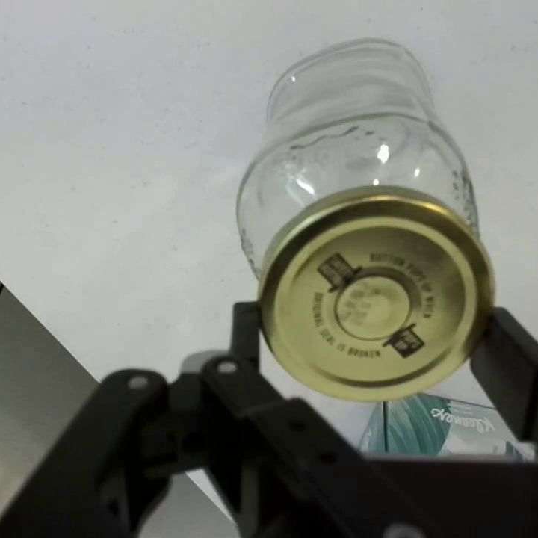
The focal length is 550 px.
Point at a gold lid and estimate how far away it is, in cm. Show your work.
Location: (378, 273)
Edges: (258, 293), (493, 293)
Apparent span = 493 − 258 = 235 px
Physical span ≈ 6.4 cm
Distance = focal length × physical span / apparent span = 550 × 6.4 / 235 = 15.0 cm
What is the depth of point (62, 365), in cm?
102.1
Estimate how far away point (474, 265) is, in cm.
14.6
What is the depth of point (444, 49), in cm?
27.9
